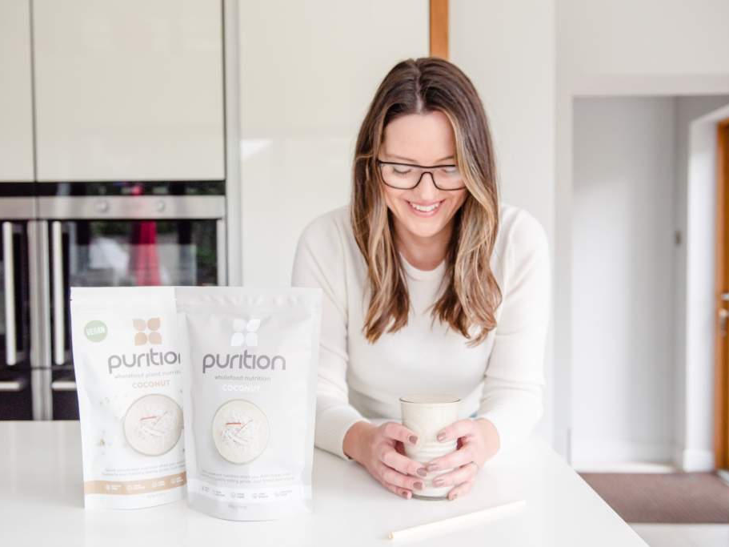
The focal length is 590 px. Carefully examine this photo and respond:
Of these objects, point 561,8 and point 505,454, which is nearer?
point 505,454

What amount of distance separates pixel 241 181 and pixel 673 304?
2.90m

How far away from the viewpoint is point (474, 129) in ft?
3.03

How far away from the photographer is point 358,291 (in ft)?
3.54

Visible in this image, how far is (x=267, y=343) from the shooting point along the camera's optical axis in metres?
0.61

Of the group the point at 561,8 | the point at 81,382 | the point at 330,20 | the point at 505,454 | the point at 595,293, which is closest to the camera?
the point at 81,382

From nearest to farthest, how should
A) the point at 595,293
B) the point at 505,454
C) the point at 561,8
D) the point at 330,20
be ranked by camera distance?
the point at 505,454 → the point at 330,20 → the point at 561,8 → the point at 595,293

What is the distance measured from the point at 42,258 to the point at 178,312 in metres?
1.51

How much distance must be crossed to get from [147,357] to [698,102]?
349 centimetres

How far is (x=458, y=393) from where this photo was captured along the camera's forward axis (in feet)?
3.57

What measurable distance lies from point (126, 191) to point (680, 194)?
3091 millimetres

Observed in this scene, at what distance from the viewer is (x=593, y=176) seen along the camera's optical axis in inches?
141

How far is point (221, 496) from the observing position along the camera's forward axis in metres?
0.60

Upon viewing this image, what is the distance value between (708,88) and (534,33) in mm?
1061

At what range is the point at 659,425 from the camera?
3.66 meters

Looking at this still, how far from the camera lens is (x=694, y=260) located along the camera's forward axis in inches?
133

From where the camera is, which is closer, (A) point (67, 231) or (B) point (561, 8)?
(A) point (67, 231)

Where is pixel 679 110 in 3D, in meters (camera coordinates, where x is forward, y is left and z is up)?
(3.46, -1.86, 0.96)

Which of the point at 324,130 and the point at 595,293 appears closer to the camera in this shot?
the point at 324,130

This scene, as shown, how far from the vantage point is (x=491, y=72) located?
1.96 m

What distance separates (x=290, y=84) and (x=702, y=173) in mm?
2645

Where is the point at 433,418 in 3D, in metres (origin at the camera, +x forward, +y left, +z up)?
(0.66, -0.08, -0.16)

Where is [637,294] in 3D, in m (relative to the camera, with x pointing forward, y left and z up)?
(3.61, -1.68, -0.13)
